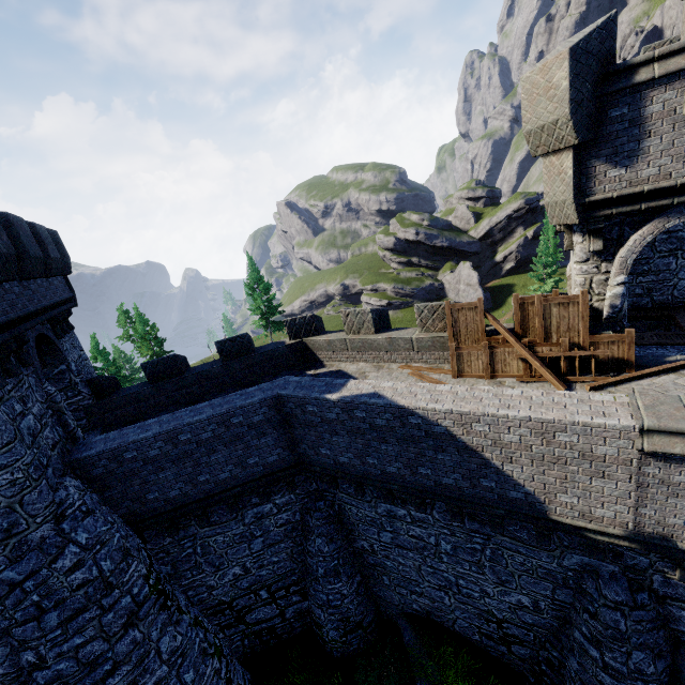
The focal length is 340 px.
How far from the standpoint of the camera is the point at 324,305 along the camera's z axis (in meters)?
76.2

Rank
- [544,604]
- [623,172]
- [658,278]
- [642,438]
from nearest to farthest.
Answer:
[642,438] → [623,172] → [544,604] → [658,278]

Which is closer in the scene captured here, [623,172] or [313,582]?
[623,172]

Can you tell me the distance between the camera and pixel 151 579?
9.23m

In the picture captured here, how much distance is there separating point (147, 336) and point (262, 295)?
1738cm

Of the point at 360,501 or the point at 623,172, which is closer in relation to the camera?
the point at 623,172

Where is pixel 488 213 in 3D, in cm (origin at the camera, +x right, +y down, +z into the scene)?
(2730, -2410, 6400)

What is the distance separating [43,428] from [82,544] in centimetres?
307

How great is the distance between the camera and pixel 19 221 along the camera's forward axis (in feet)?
33.0

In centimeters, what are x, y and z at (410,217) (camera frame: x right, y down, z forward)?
(1263, -2317, 6366)

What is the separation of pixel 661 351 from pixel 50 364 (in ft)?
63.3

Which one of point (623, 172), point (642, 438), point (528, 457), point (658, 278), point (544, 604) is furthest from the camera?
point (658, 278)

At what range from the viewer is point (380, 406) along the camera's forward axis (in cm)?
841

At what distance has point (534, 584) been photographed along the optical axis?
29.3 feet

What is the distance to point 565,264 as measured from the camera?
198 ft

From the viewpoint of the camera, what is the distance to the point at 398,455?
878 centimetres

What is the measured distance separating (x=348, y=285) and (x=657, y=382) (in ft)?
212

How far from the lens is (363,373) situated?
12.5 m

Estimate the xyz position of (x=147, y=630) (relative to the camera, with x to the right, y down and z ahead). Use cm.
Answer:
(-498, 736, 873)

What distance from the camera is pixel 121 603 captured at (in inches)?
328

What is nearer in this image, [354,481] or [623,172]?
[623,172]

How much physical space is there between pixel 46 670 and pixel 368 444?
884cm

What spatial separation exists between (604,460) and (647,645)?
4868 mm
